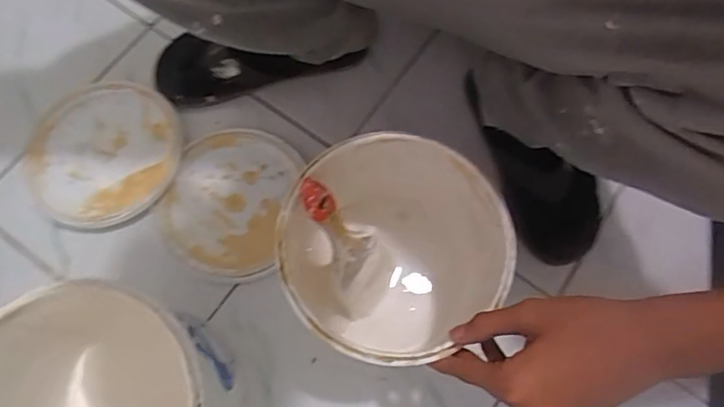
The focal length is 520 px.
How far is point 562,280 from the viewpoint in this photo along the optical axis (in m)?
0.576

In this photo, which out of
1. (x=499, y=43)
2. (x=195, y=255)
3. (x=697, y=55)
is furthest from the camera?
(x=195, y=255)

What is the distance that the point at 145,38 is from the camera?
2.117 ft

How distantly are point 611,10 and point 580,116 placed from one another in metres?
0.134

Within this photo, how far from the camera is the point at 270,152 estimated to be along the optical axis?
0.607 m

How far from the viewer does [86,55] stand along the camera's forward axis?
2.079 feet

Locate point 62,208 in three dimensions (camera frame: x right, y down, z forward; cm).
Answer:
(-33.0, 0.6, 57.1)

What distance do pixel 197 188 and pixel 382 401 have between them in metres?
0.307

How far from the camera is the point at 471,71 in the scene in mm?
629

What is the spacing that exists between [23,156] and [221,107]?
0.748 ft

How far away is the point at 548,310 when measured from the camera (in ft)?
1.075

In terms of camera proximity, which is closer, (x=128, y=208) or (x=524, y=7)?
(x=524, y=7)

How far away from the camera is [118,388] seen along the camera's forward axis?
51.7cm

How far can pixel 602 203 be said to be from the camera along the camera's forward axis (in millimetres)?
594

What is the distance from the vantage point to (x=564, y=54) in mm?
375

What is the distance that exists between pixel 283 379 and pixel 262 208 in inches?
7.34

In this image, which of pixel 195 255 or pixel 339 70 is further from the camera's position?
pixel 339 70

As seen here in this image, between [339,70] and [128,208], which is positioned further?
[339,70]

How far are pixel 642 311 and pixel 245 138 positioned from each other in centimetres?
45.5

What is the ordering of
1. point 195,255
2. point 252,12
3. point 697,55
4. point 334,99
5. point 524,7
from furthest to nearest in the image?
point 334,99, point 195,255, point 252,12, point 524,7, point 697,55

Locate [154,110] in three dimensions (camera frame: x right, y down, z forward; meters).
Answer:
(-0.245, -0.109, 0.612)

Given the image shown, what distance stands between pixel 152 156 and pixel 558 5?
1.461ft

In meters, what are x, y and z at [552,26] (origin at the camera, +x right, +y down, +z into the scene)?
(0.135, -0.125, 0.367)
